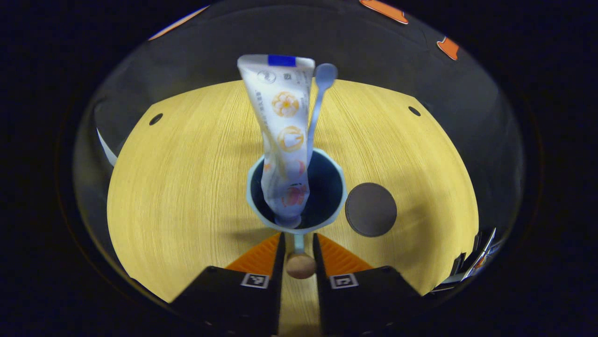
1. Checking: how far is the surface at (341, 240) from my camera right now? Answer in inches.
7.5 inches.
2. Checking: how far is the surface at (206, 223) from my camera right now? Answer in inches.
7.3 inches.
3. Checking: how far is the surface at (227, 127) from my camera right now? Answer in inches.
10.8 inches.
